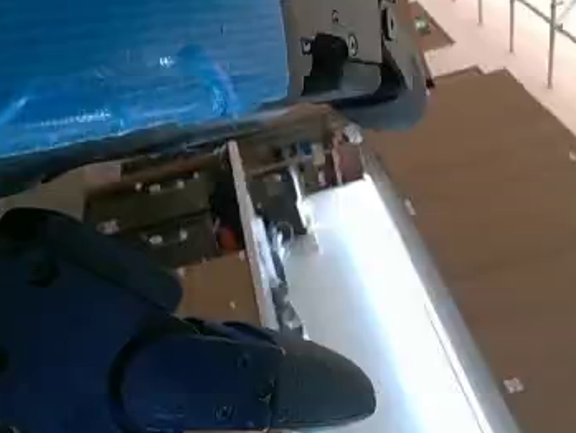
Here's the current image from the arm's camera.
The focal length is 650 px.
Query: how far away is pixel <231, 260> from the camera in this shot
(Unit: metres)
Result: 2.848
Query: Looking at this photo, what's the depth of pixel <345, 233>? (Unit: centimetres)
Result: 335.3
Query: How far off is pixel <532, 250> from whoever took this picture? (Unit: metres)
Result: 2.578
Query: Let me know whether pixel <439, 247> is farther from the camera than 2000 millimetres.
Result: yes
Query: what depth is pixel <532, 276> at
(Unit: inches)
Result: 97.6
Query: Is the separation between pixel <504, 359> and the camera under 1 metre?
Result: no
